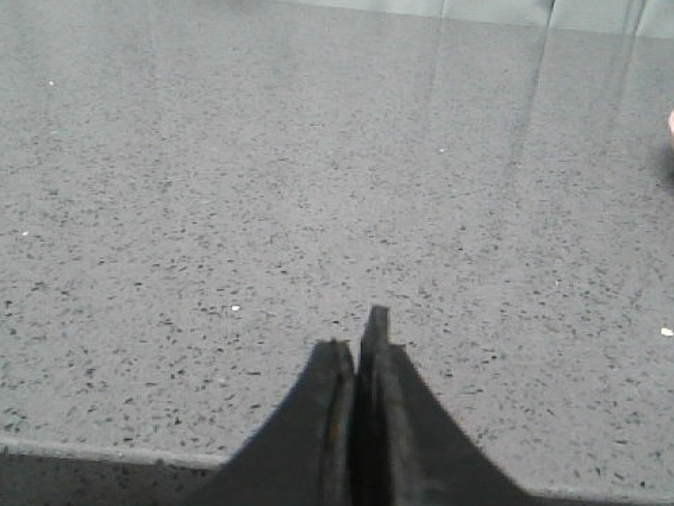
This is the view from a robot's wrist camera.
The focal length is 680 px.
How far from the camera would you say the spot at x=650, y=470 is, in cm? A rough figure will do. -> about 19 cm
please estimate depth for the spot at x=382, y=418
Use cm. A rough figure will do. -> about 9 cm
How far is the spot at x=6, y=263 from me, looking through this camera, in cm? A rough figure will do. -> about 26 cm
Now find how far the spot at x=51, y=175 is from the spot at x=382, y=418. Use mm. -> about 283 mm
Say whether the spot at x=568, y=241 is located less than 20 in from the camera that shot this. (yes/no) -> yes
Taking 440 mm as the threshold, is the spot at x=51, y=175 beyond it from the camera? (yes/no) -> no
